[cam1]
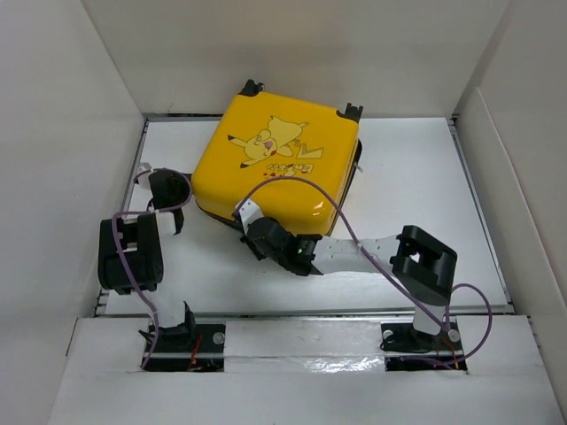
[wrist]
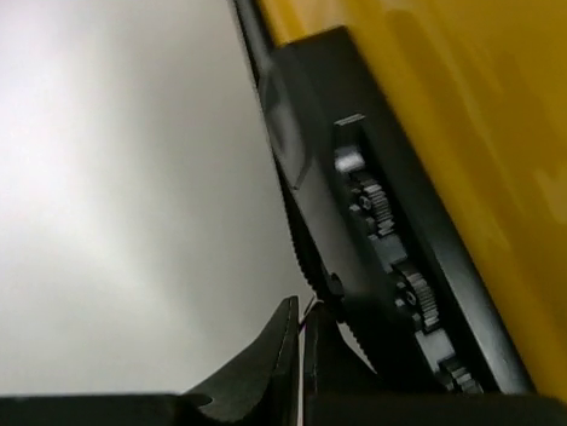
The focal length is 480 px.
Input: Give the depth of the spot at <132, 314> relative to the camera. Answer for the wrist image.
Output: About 23.1 cm.
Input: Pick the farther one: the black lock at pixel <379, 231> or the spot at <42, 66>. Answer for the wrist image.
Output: The spot at <42, 66>.
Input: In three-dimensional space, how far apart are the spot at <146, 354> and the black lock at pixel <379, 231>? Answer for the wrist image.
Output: About 17.1 cm.
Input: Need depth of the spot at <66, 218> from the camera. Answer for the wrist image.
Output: About 24.2 cm.
